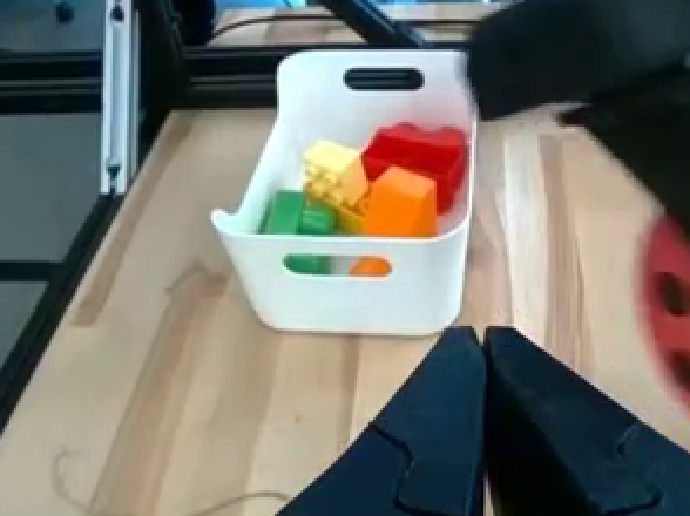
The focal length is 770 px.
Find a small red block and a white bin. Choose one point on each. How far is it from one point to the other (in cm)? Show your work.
Small red block: pixel (428, 151), depth ≈ 50.8 cm
White bin: pixel (402, 303), depth ≈ 42.2 cm
Difference in the image plane ≈ 9.5 cm
Depth difference = 50.8 - 42.2 = 8.6 cm
Distance = √(difference in the image plane² + depth difference²) = √(9.5² + 8.6²) = 12.8 cm
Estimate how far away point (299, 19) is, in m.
0.72
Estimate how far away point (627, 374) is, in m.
0.41
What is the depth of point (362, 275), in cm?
41.7
